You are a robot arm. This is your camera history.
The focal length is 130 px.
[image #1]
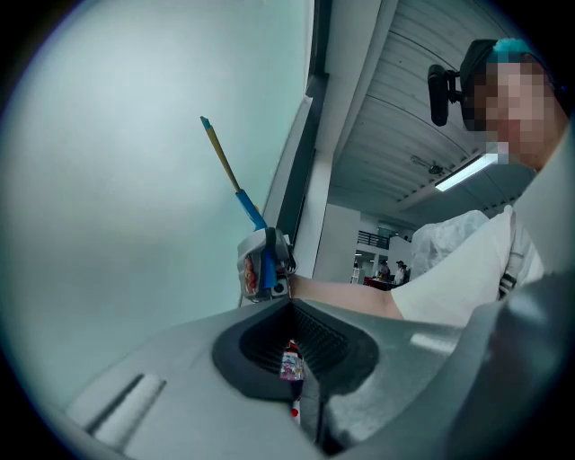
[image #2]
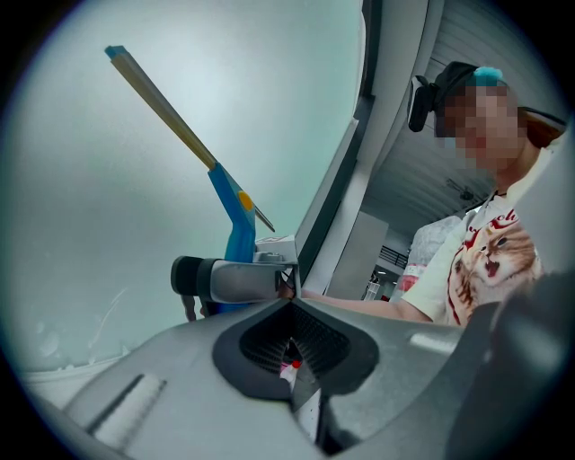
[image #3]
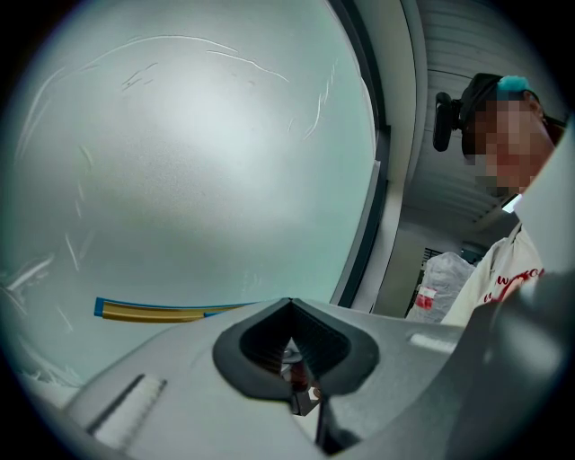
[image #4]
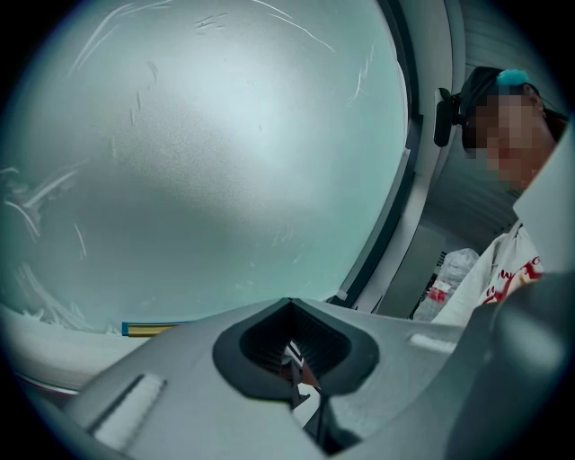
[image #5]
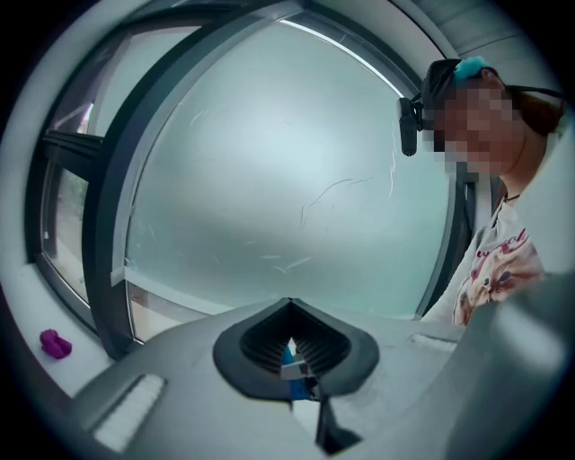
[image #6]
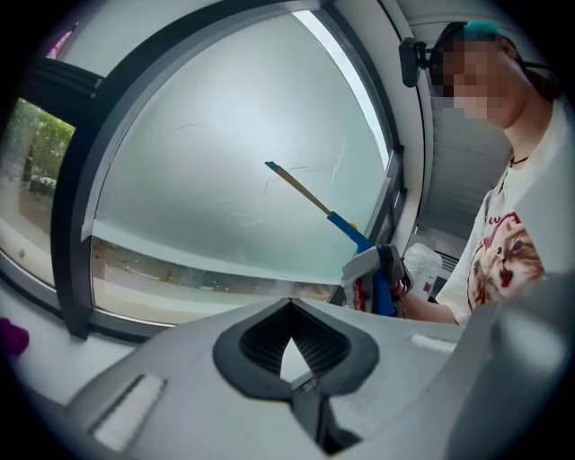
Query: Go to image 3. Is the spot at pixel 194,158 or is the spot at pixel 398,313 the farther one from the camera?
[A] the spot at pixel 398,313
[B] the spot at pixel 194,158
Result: A
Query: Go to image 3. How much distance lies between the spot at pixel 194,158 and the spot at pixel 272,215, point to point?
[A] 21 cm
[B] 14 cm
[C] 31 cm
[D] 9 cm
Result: B
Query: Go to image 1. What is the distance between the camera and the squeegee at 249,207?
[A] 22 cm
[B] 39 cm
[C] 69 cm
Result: A
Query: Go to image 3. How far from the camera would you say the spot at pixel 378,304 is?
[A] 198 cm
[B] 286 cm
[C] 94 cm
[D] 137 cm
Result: D
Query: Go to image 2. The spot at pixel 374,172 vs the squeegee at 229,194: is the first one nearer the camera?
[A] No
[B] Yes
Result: A
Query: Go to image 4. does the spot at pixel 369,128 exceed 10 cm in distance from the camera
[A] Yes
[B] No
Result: A
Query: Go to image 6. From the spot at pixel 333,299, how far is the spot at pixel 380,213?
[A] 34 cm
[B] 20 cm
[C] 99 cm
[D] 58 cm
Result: C
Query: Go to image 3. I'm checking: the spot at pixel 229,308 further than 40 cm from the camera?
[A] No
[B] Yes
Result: A
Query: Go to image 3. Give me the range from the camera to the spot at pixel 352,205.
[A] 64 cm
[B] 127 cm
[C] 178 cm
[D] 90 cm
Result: A
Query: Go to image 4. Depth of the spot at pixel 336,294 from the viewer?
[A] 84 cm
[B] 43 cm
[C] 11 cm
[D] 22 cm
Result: A
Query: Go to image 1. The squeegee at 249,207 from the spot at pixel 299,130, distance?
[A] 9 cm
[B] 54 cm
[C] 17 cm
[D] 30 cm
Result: B
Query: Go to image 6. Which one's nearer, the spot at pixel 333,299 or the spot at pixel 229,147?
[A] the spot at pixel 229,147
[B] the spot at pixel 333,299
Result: A
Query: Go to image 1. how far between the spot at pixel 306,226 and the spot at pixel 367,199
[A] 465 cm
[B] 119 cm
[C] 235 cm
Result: C
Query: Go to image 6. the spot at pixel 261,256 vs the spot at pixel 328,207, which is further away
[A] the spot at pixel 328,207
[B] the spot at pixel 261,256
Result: A
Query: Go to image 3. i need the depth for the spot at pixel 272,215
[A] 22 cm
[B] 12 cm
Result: A
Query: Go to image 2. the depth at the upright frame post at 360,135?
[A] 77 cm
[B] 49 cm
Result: A
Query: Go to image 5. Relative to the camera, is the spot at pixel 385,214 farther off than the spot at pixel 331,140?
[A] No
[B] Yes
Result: B
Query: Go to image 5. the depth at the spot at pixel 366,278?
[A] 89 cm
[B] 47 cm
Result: B
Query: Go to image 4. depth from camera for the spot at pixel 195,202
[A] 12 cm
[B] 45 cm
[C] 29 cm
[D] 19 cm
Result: A
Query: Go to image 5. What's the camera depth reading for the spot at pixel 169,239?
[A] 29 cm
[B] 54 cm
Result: A
